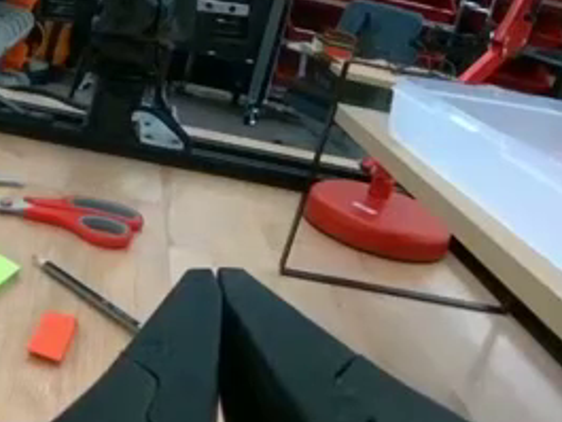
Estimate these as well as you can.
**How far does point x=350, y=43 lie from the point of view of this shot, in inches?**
126.7 inches.

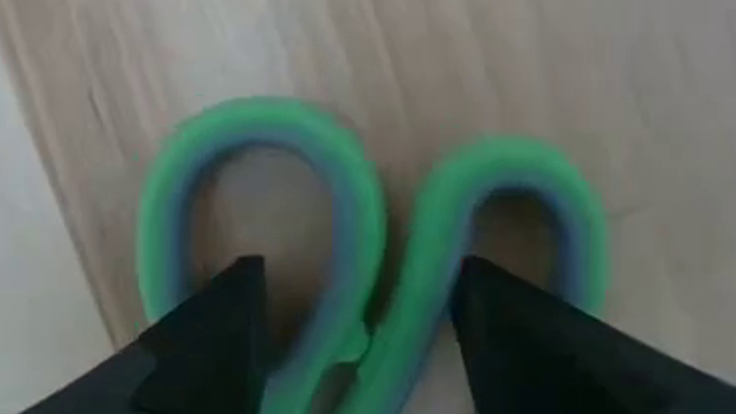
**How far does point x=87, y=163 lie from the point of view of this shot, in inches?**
3.9 inches.

